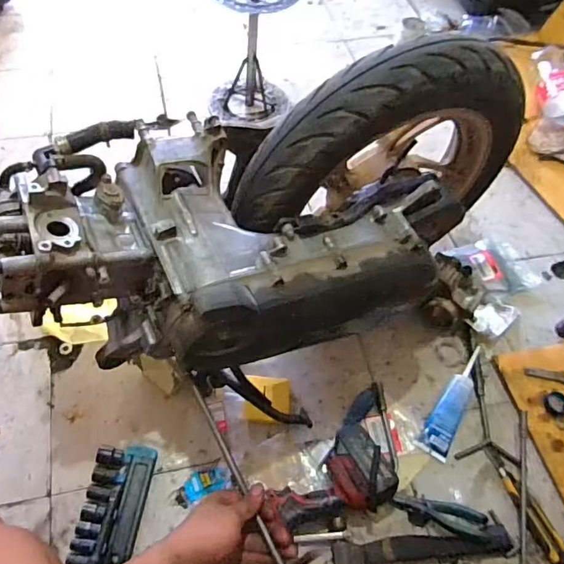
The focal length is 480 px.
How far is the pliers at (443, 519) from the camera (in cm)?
77.1
